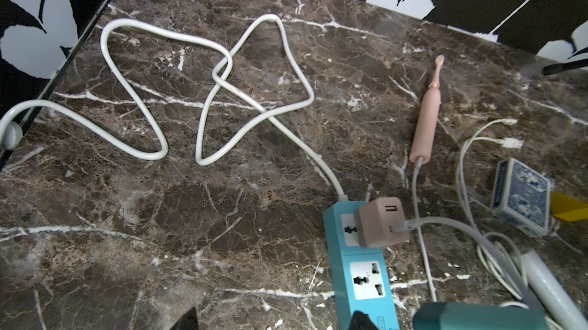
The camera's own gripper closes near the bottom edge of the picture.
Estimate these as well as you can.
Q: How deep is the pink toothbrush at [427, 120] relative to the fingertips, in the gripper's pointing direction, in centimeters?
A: That'd be 28 cm.
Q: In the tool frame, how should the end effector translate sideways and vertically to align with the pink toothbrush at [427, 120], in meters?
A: Move the gripper 0.24 m right and 0.03 m up.
